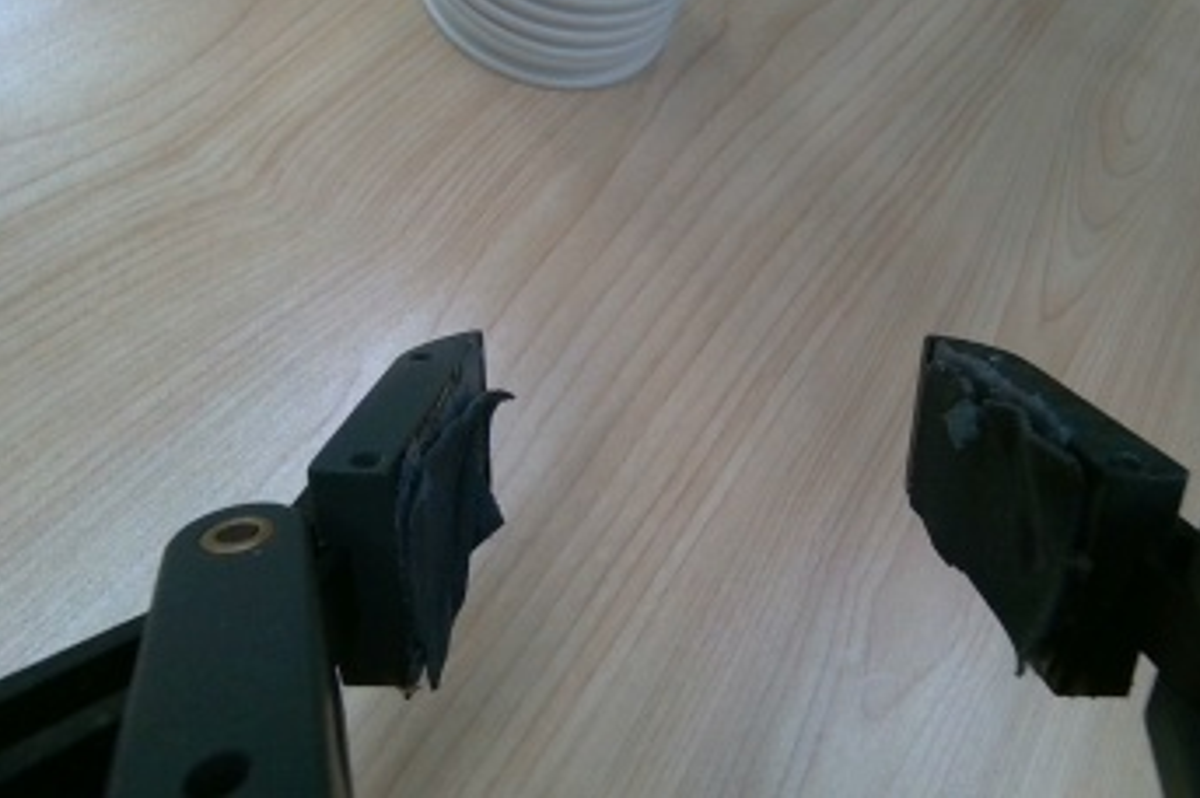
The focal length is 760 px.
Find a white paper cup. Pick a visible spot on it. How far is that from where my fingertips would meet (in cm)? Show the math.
Where the fingertips would meet: at (693, 391), depth ≈ 11.2 cm
White paper cup: at (561, 19), depth ≈ 18.3 cm
Ahead = object depth − fingertip depth = 18.3 − 11.2 = 7.1 cm
Right of the fingertips ≈ -2.5 cm
Down from the fingertips ≈ -8.9 cm
Distance = √(ahead² + right² + down²) = √(7.1² + (-2.5)² + (-8.9)²) = 11.7 cm
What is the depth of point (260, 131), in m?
0.175
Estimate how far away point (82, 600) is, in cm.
13.0
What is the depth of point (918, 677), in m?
0.166
